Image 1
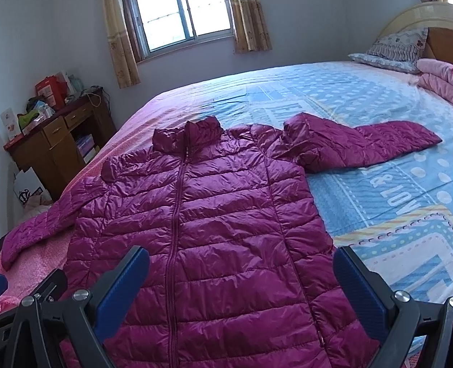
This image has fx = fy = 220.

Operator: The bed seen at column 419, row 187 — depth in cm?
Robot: 25.7 centimeters
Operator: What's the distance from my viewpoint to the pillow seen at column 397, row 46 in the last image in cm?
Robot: 93.5 centimeters
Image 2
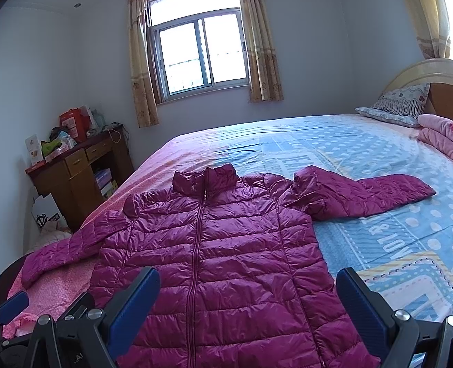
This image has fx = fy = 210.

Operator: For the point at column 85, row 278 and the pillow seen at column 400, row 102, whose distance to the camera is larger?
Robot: the pillow seen at column 400, row 102
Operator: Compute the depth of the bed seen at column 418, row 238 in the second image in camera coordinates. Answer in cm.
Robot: 24.9 centimeters
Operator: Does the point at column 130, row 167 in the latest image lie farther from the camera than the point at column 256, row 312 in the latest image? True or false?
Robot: true
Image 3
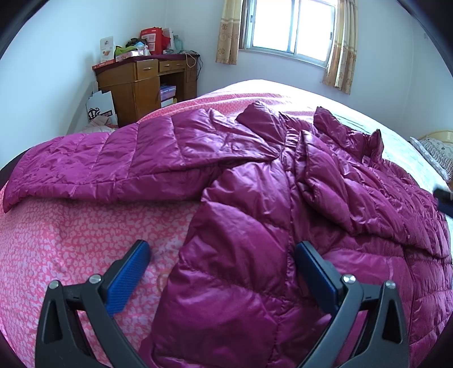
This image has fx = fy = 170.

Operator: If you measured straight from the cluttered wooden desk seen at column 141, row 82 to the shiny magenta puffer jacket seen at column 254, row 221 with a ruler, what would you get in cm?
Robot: 155.0 centimeters
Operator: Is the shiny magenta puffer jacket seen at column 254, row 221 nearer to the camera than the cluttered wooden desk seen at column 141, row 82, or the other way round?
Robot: the shiny magenta puffer jacket
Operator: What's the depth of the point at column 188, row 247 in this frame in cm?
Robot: 8.1 centimeters
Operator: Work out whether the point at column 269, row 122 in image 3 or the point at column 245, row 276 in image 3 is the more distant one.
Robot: the point at column 269, row 122 in image 3
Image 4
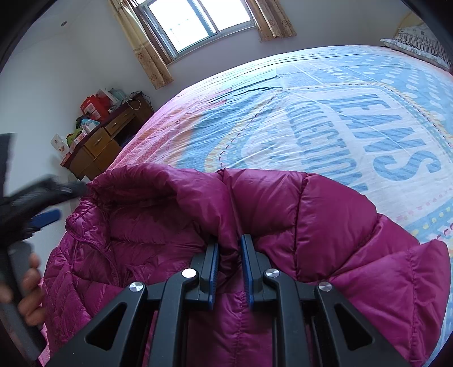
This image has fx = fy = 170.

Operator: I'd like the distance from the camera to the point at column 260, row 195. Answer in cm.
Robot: 12.2 centimeters
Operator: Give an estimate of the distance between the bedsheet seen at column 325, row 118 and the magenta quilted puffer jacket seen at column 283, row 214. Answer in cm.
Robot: 14.8 centimeters
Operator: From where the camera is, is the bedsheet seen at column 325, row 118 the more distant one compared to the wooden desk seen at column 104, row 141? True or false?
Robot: false
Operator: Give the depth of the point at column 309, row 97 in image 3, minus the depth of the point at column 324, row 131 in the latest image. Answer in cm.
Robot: 50.5 centimeters
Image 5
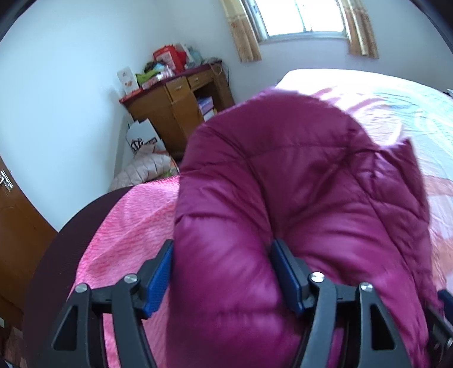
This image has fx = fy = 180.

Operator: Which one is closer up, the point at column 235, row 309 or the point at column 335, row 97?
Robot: the point at column 235, row 309
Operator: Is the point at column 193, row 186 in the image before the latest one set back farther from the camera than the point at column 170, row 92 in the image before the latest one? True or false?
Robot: false
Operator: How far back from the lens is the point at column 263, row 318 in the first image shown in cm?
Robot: 18.5 centimeters
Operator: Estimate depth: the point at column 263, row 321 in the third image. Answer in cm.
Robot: 6.1 centimeters
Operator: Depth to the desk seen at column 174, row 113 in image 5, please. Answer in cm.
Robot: 136.7 centimeters
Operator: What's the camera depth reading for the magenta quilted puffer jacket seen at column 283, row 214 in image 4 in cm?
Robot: 10.6 centimeters
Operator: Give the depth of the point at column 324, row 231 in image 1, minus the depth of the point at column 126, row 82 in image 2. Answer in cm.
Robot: -182.0 centimeters
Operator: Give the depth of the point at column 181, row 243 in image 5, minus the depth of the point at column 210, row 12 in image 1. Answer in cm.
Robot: -163.5 centimeters
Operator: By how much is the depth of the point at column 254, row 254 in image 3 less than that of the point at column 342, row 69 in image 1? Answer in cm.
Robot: 93.4 centimeters
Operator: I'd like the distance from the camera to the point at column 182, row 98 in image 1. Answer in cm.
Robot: 105.2 centimeters
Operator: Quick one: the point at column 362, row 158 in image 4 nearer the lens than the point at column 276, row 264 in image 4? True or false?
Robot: false
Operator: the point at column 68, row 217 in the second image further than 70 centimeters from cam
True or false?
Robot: true
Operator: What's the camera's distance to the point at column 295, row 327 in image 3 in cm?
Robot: 6.2 centimeters
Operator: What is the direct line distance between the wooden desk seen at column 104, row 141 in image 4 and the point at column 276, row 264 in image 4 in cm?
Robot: 173.0 centimeters
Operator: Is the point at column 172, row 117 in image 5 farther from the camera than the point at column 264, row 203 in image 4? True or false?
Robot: true
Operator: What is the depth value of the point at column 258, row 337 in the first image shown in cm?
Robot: 17.0 centimeters
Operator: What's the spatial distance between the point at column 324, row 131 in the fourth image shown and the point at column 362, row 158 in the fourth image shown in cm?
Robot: 5.7 centimeters
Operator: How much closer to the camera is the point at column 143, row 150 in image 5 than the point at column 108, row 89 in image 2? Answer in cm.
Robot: 54.0 centimeters
